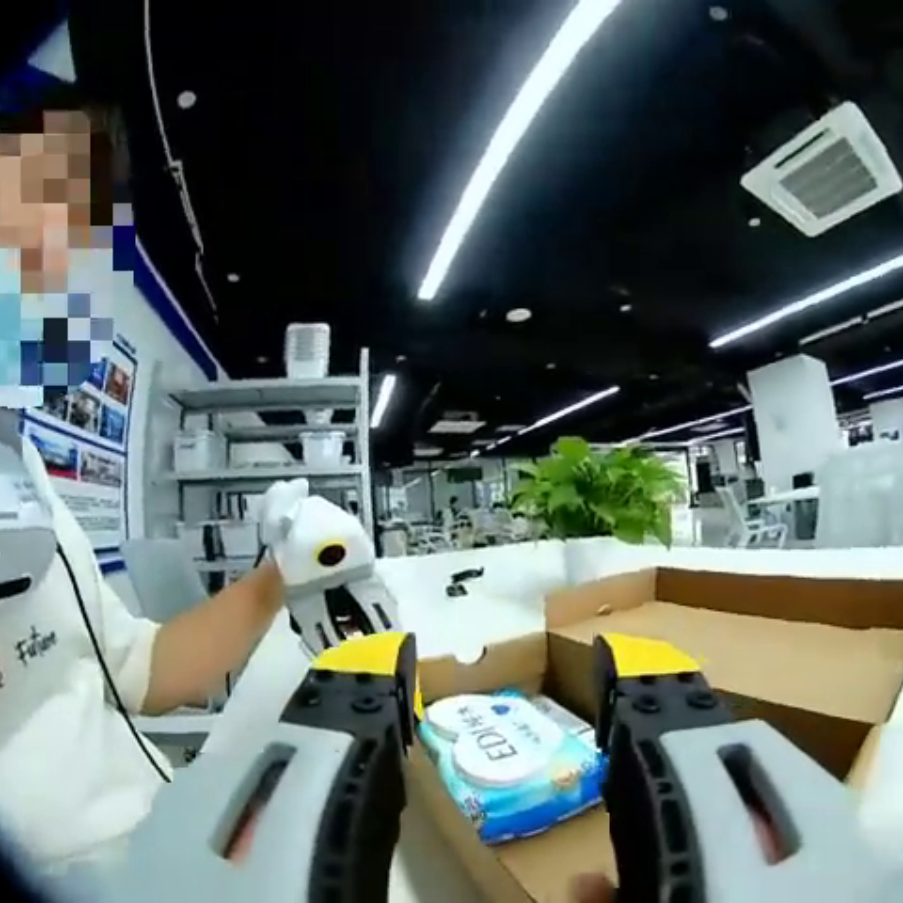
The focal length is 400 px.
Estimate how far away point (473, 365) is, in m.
4.358
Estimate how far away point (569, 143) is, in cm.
158.3
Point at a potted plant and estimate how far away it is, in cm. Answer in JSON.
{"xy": [601, 493], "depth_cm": 73.5}
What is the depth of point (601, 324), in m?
3.652
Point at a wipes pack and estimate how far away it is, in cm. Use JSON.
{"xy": [506, 757], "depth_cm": 18.4}
